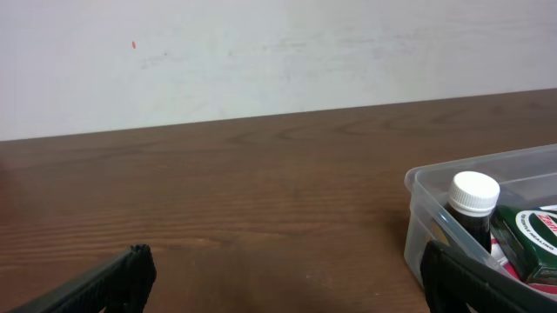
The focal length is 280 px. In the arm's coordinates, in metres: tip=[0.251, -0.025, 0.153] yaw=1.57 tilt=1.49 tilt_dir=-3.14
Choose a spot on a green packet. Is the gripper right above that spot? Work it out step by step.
Green packet: pixel (523, 227)
Where the gripper would land: below the image
Error right in the image ≈ 0.200 m
Error up in the image ≈ 0.106 m
Image right, in the arm's axes = (cos(yaw), sin(yaw)) = (cos(1.57), sin(1.57)) = (0.001, 1.000)
Image up, in the arm's axes = (-sin(yaw), cos(yaw)) = (-1.000, 0.001)
Move = error right · image right + error up · image up = 0.200 · (0.001, 1.000) + 0.106 · (-1.000, 0.001) = (-0.106, 0.200) m
Target = tip + move = (0.251, -0.025) + (-0.106, 0.200) = (0.145, 0.175) m
Length of the move = √((-0.106)² + 0.200²) = 0.226 m
Lined up (within 0.02 m)? 0.226 ≥ 0.02, so no
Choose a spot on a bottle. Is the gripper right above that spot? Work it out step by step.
Bottle: pixel (474, 189)
Where the gripper would land: below the image
Error right in the image ≈ 0.138 m
Error up in the image ≈ 0.095 m
Image right, in the arm's axes = (cos(yaw), sin(yaw)) = (cos(1.57), sin(1.57)) = (0.001, 1.000)
Image up, in the arm's axes = (-sin(yaw), cos(yaw)) = (-1.000, 0.001)
Move = error right · image right + error up · image up = 0.138 · (0.001, 1.000) + 0.095 · (-1.000, 0.001) = (-0.095, 0.138) m
Target = tip + move = (0.251, -0.025) + (-0.095, 0.138) = (0.156, 0.113) m
Length of the move = √((-0.095)² + 0.138²) = 0.168 m
Lined up (within 0.02 m)? 0.168 ≥ 0.02, so no
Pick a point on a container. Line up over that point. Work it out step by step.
Container: pixel (523, 169)
Where the gripper would land: below the image
Error right in the image ≈ 0.236 m
Error up in the image ≈ 0.165 m
Image right, in the arm's axes = (cos(yaw), sin(yaw)) = (cos(1.57), sin(1.57)) = (0.001, 1.000)
Image up, in the arm's axes = (-sin(yaw), cos(yaw)) = (-1.000, 0.001)
Move = error right · image right + error up · image up = 0.236 · (0.001, 1.000) + 0.165 · (-1.000, 0.001) = (-0.165, 0.236) m
Target = tip + move = (0.251, -0.025) + (-0.165, 0.236) = (0.086, 0.211) m
Length of the move = √((-0.165)² + 0.236²) = 0.288 m
Lined up before moving (within 0.02 m)? 0.288 ≥ 0.02, so no
